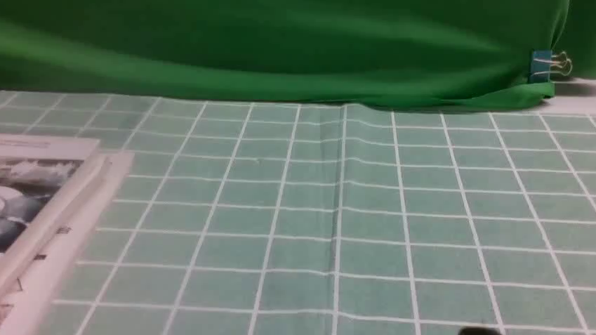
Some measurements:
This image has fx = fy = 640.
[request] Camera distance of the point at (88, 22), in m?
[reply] 0.612 meters
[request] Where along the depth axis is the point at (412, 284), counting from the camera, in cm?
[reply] 37.2 centimeters
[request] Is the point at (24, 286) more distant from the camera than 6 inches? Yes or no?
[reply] yes
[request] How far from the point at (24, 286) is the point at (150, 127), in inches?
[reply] 8.3 inches
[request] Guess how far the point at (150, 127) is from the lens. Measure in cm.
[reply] 54.5 centimeters
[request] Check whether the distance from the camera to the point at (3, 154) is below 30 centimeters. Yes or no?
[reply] no
